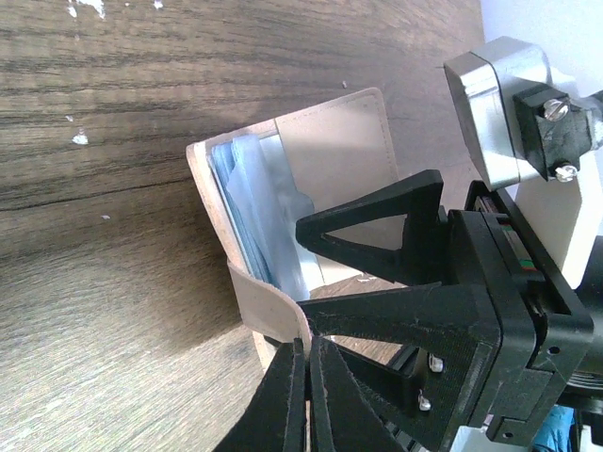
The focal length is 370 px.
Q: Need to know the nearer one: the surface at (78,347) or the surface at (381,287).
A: The surface at (78,347) and the surface at (381,287) differ in depth, and the closer of them is the surface at (78,347).
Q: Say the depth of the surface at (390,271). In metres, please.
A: In this image, the depth of the surface at (390,271) is roughly 0.203 metres.
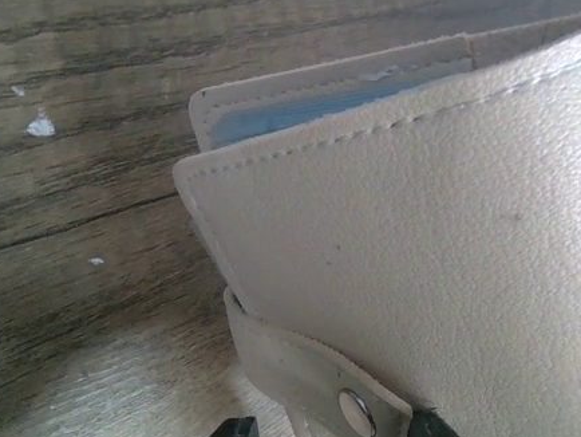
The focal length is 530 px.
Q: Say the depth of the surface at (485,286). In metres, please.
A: In this image, the depth of the surface at (485,286) is roughly 0.072 metres.
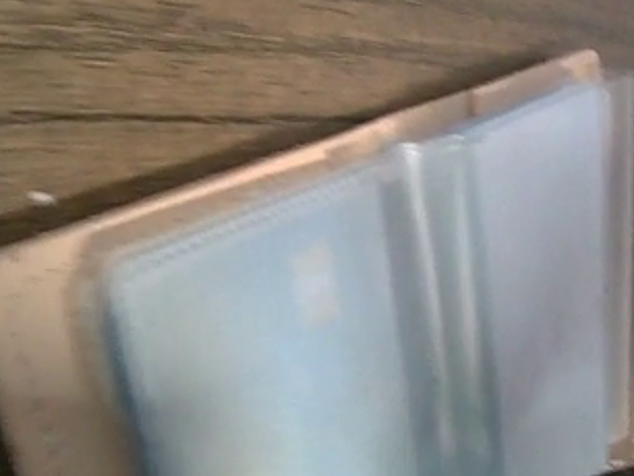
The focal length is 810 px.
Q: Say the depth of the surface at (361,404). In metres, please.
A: In this image, the depth of the surface at (361,404) is roughly 0.127 metres.
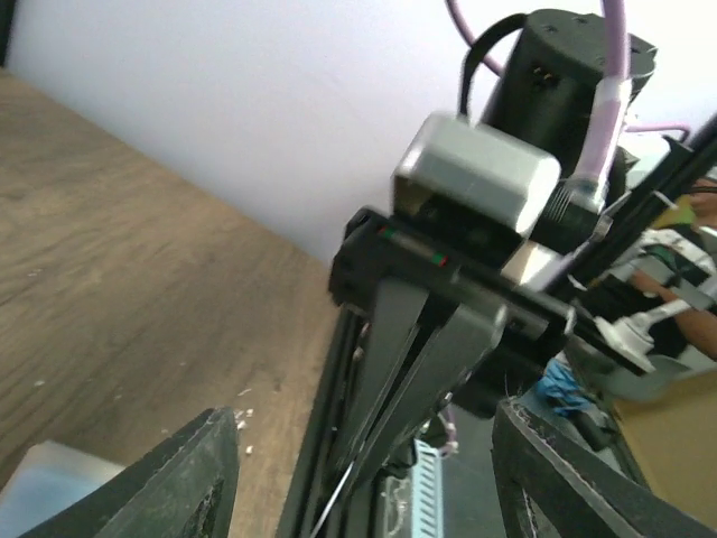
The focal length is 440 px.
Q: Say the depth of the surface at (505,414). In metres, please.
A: In this image, the depth of the surface at (505,414) is roughly 0.088 metres.
